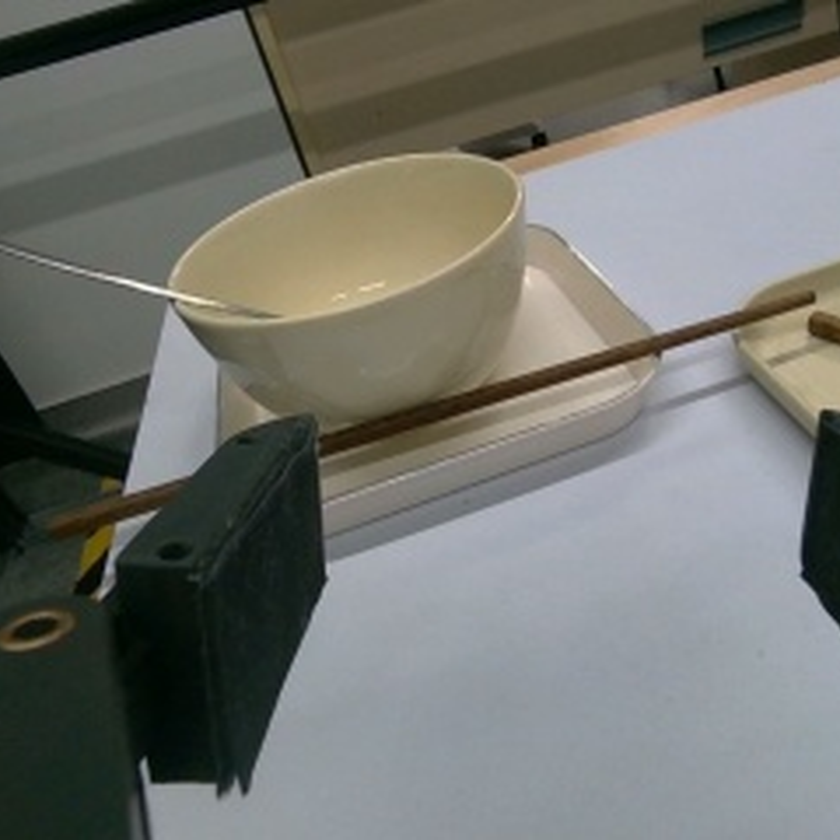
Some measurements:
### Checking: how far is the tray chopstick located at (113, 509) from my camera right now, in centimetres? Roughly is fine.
23 cm

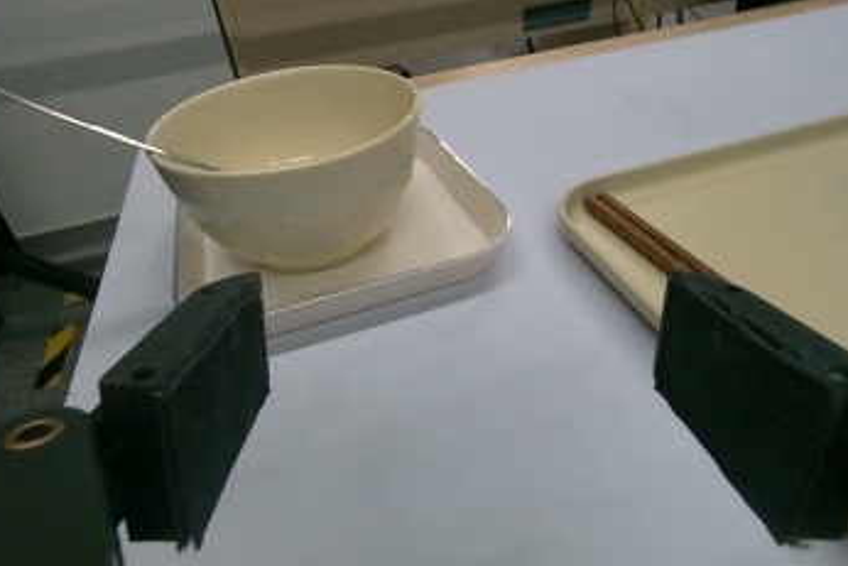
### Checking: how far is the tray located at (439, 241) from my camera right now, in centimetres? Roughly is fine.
26 cm

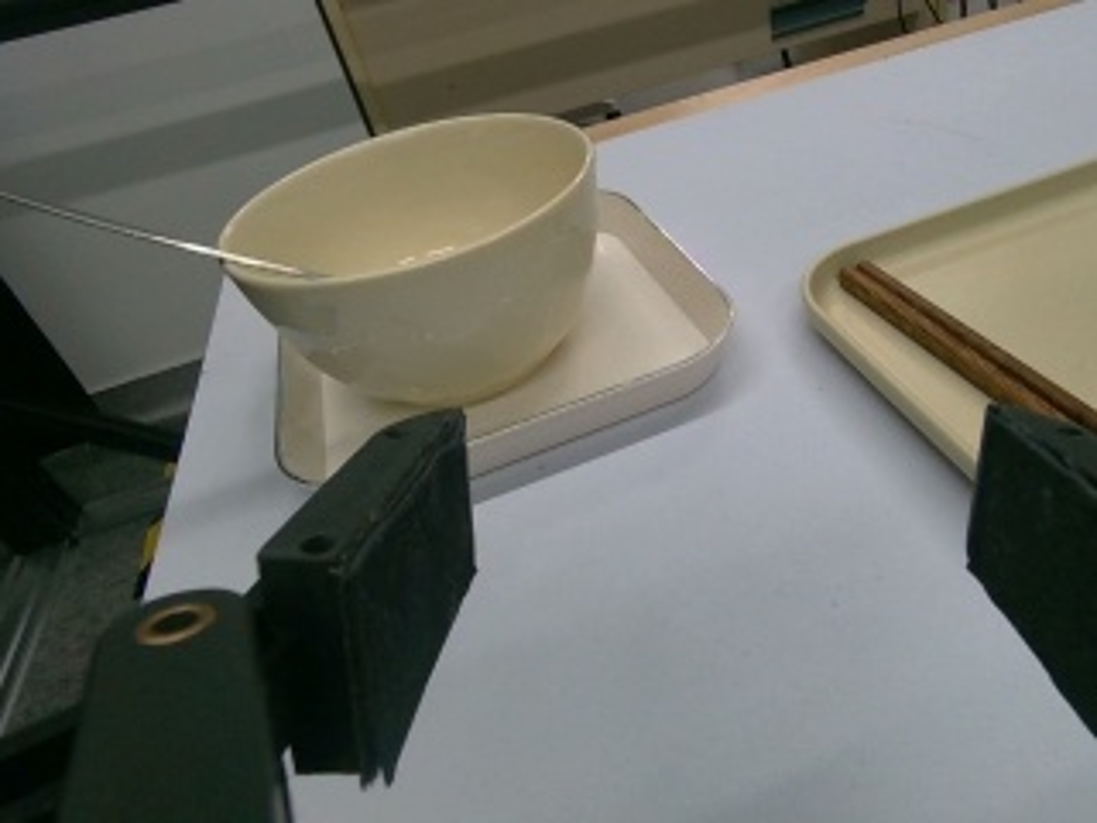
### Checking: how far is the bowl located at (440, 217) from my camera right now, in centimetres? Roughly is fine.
29 cm

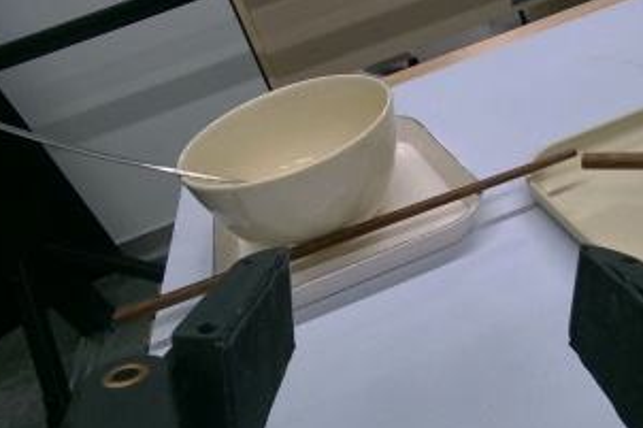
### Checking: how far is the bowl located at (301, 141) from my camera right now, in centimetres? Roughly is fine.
30 cm

